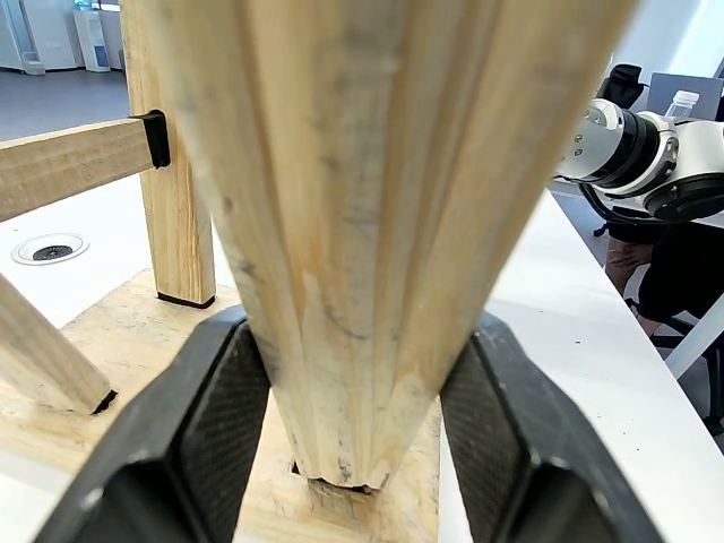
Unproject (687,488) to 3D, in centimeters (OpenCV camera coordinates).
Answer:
(19.8, 12.1, 20.5)

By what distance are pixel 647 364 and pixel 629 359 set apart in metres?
0.014

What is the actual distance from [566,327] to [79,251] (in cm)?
45.8

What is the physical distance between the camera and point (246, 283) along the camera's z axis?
2.38 inches

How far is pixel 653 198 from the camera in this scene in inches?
12.16

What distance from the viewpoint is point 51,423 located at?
0.163 metres

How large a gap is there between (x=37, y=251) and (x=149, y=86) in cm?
23.7

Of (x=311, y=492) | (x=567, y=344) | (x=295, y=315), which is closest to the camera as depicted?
(x=295, y=315)

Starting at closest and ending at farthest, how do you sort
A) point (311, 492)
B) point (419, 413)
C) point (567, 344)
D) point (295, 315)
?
point (295, 315) → point (419, 413) → point (311, 492) → point (567, 344)

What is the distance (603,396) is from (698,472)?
65 mm

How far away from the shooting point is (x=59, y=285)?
10.99 inches

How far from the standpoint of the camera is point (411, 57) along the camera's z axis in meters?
0.036

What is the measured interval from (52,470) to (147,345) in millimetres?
73

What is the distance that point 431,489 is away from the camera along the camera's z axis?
160mm

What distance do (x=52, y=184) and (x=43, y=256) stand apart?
0.758 feet

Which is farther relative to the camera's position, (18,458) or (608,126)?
(608,126)

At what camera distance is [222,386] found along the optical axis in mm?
62

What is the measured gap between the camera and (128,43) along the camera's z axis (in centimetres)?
17.0

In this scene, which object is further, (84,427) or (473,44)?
(84,427)

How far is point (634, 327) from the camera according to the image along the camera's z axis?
1.073 feet

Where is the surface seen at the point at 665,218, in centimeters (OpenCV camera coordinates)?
(27.6, -6.4, 31.0)

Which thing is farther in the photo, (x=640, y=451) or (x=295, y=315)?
(x=640, y=451)

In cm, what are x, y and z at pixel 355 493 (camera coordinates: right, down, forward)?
(-0.3, 9.1, 15.2)
